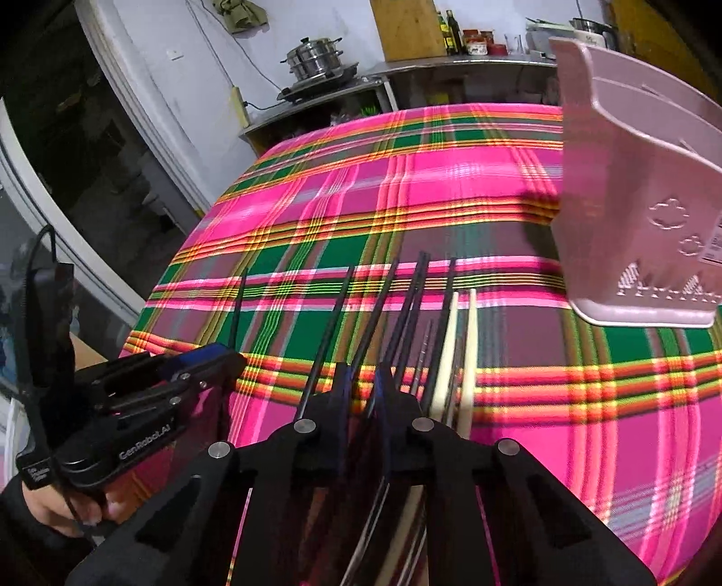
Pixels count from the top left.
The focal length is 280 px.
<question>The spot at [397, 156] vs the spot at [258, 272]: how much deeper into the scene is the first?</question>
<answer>about 4 cm</answer>
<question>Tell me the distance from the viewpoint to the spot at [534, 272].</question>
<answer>about 15 cm</answer>
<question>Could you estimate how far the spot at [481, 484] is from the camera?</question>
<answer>about 6 cm</answer>
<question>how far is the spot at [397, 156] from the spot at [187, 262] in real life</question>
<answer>about 30 cm</answer>
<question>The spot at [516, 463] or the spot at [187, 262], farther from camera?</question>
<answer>the spot at [187, 262]</answer>
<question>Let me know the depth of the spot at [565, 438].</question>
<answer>about 9 cm</answer>
